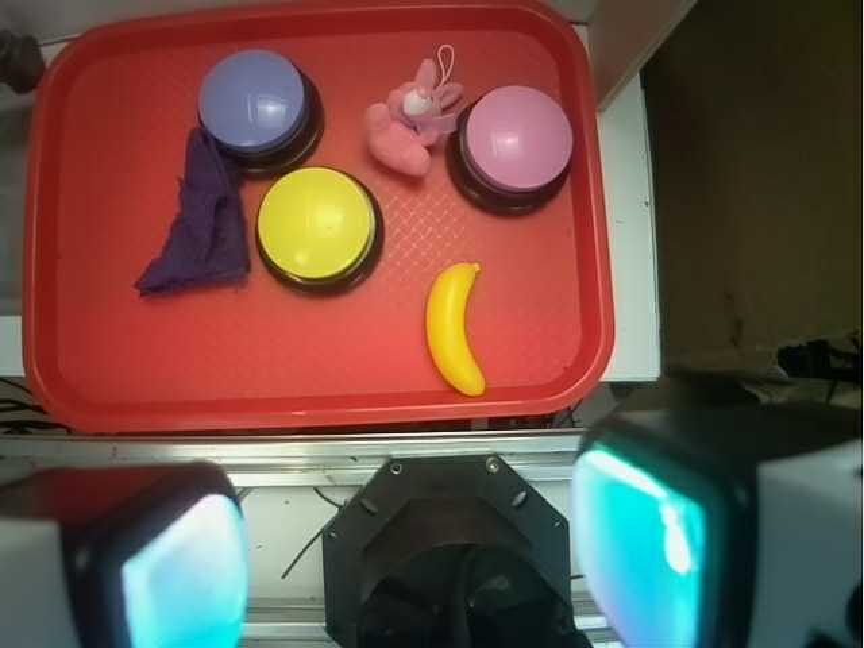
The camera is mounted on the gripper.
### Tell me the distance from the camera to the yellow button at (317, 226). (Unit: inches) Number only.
10.9

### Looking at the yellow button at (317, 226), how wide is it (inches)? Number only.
3.1

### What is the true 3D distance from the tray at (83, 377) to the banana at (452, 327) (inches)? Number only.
10.2

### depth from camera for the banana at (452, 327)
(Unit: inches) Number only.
11.3

